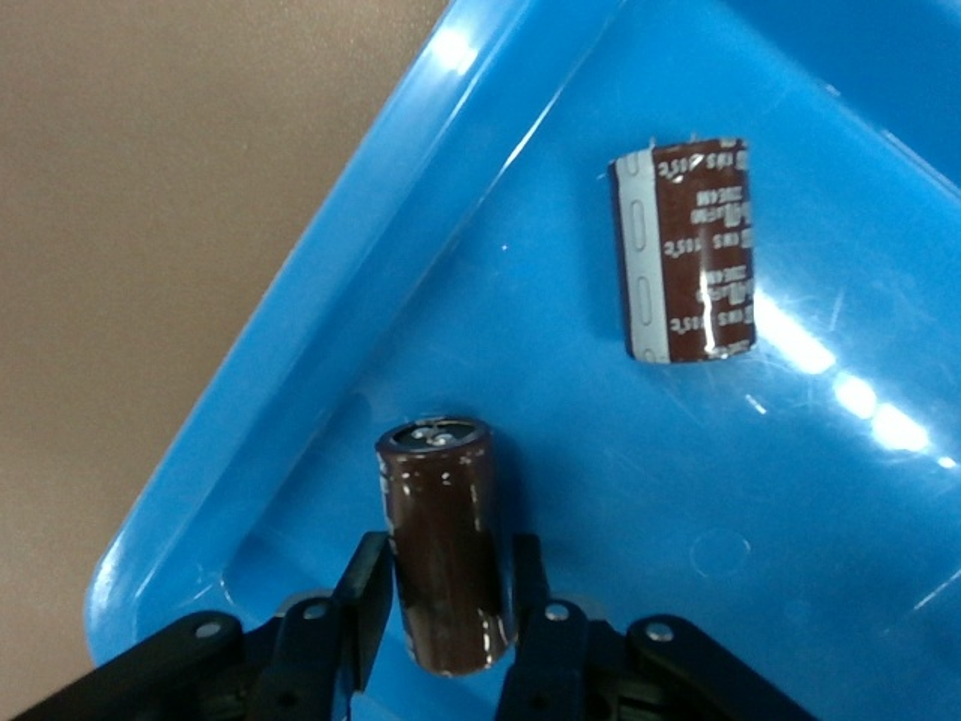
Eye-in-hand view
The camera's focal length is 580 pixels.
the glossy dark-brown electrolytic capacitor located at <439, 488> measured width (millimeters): 26
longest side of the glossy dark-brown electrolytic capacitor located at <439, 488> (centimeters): 6.4
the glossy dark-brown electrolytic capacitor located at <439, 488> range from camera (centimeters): 13.5
